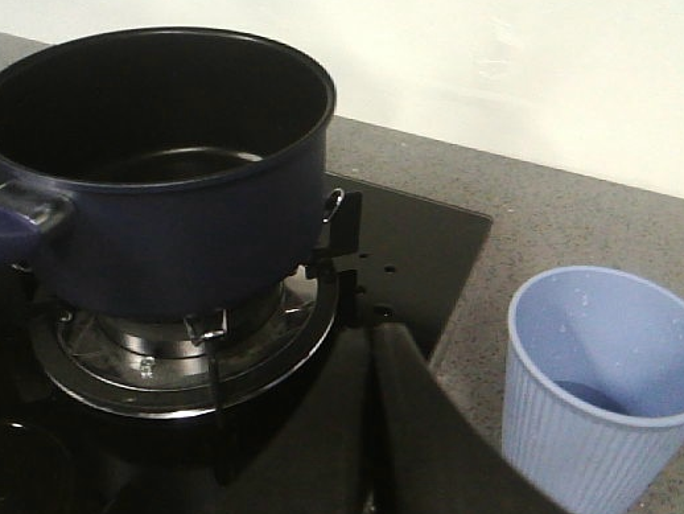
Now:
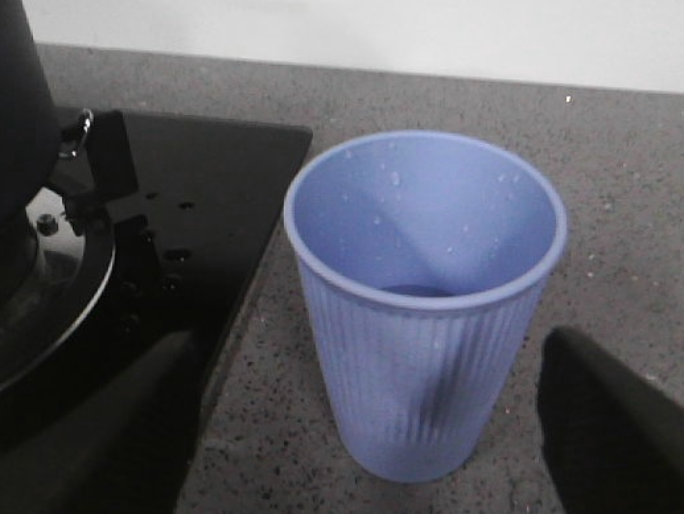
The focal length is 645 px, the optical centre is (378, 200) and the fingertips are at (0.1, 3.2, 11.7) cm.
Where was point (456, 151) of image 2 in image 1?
[639, 291]
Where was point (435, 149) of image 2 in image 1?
[622, 285]
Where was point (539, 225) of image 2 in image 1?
out of view
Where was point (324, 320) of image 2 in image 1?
[524, 405]
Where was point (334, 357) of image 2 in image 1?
[523, 434]
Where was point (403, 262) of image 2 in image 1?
[576, 364]
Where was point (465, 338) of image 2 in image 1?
[634, 448]
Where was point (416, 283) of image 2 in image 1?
[584, 383]
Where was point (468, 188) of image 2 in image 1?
[644, 320]
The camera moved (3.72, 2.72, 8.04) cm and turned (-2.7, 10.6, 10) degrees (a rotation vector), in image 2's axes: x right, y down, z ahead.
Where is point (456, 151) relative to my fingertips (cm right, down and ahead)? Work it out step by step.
In image 1: (639, 291)
Lens distortion: small
Without the rotation = (639, 291) rotated by (2.7, -10.6, -10) degrees = (517, 222)
Disparity in y = 222 - 151 = 71 px
Pixels from centre = 222 - 200 = 22 px
Depth = (focal length · move down - pixels from centre · move ahead) / disparity = (645 · 2.72 - 22 · 8.04) / 71 = (1754.4 - 176.88) / 71 = 1577.52 / 71 = 22.2 cm
Right of the camera = (x - centre x) · depth / focal length = (456 - 378) · 22.2 / 645 = 2.7 cm
Down from the camera = (y - centre y) · depth / focal length = (151 - 200) · 22.2 / 645 = -1.7 cm
Offset = (right, down, depth) - fingertips = (2.7, -1.7, 22.2) - (0.1, 3.2, 11.7) = (2.6, -4.9, 10.5) cm
Between the fingers? no
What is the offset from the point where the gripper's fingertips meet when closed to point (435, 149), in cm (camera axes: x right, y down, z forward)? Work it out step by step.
In image 1: (622, 285)
Lens distortion: small
Without the rotation = (622, 285) rotated by (2.7, -10.6, -10) degrees = (501, 220)
Disparity in y = 220 - 149 = 71 px
Pixels from centre = 220 - 200 = 20 px
Depth = (focal length · move down - pixels from centre · move ahead) / disparity = (645 · 2.72 - 20 · 8.04) / 71 = (1754.4 - 160.8) / 71 = 1593.6 / 71 = 22.4 cm
Right of the camera = (x - centre x) · depth / focal length = (435 - 378) · 22.4 / 645 = 2.0 cm
Down from the camera = (y - centre y) · depth / focal length = (149 - 200) · 22.4 / 645 = -1.8 cm
Offset = (right, down, depth) - fingertips = (2.0, -1.8, 22.4) - (0.1, 3.2, 11.7) = (1.9, -5.0, 10.7) cm
Between the fingers? no
